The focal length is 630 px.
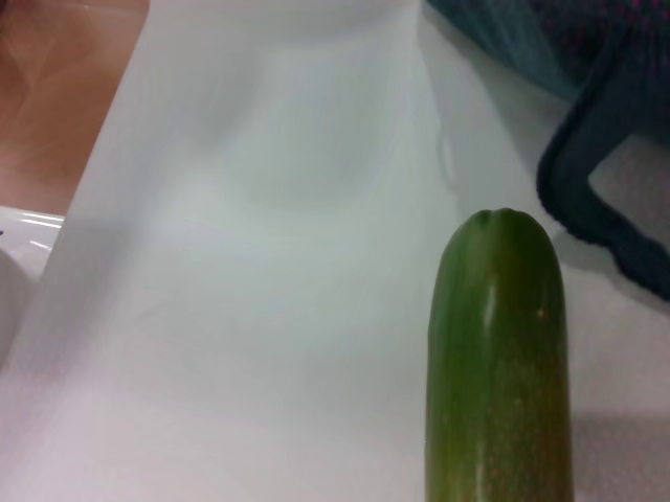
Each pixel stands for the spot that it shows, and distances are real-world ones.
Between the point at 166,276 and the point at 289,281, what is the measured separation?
4.1 cm

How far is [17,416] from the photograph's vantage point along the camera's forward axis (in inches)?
7.75

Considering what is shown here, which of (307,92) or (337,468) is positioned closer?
(337,468)

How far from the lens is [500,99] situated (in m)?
0.24

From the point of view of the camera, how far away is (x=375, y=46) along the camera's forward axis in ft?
0.82

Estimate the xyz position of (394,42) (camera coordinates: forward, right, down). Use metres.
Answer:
(0.251, 0.020, -0.083)

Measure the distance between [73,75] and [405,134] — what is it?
133.7 cm

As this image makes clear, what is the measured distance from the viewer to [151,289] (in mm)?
213

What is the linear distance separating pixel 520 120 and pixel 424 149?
0.04 meters

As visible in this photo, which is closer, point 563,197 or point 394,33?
point 563,197

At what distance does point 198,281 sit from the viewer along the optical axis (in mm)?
214

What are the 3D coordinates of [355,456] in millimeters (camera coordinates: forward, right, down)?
(195, 4, 62)

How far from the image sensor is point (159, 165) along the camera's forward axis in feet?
0.76

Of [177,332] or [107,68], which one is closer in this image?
[177,332]

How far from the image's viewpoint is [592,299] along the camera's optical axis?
21.5 centimetres

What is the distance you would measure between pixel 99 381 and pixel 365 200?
0.11 meters

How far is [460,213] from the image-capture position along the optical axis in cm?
22.5
